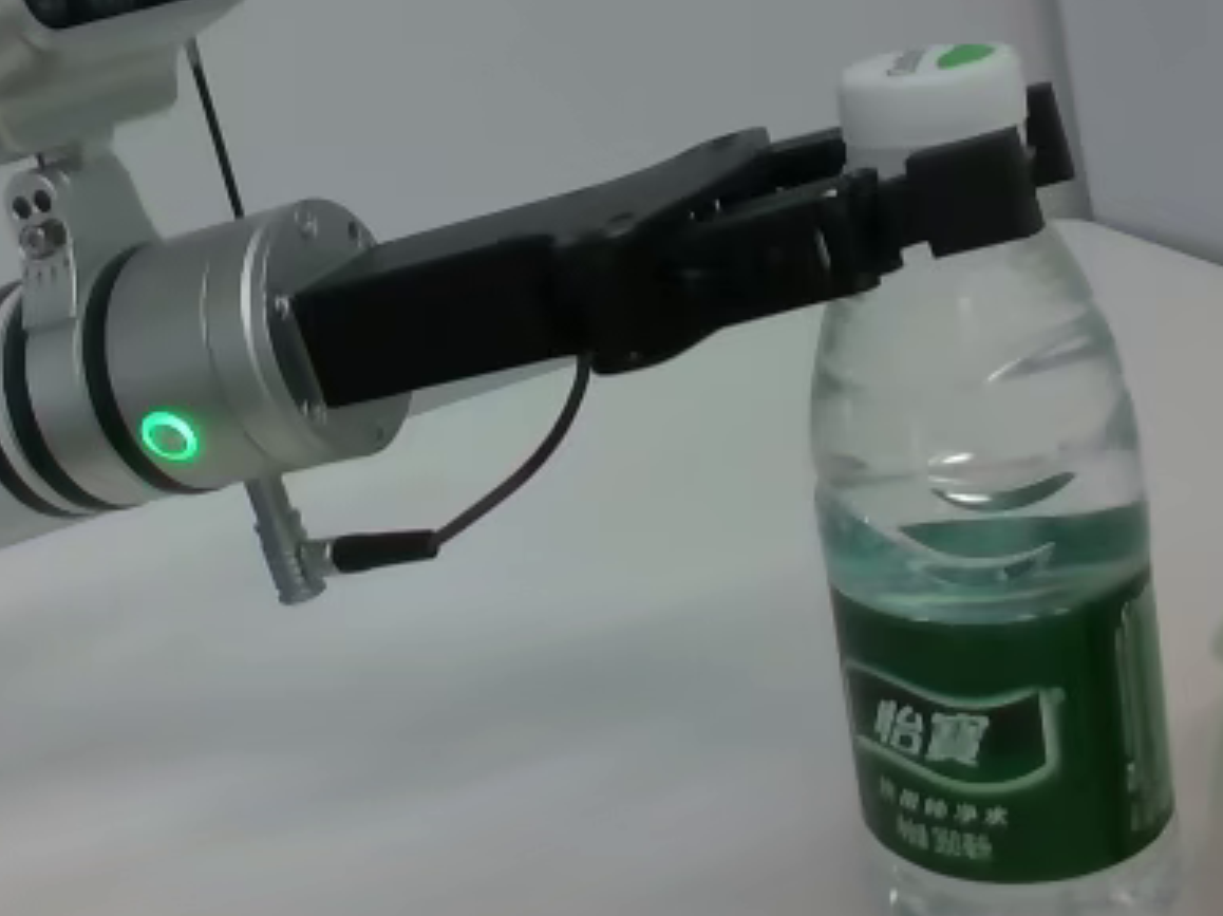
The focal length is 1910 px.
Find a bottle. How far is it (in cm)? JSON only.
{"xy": [986, 527], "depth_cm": 35.8}
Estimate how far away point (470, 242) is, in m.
0.371
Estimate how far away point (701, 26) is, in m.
0.805
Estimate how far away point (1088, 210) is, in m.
0.831
